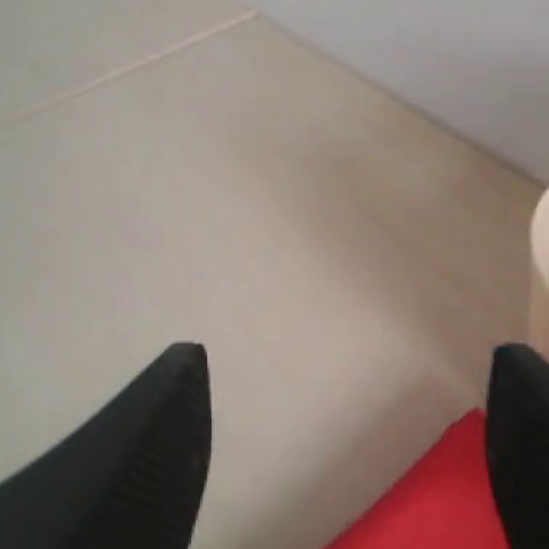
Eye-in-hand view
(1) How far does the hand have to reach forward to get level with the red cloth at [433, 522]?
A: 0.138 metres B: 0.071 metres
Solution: A
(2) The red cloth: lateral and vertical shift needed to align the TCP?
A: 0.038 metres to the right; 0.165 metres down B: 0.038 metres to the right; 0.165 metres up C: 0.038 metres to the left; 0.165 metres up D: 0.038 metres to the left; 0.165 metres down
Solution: A
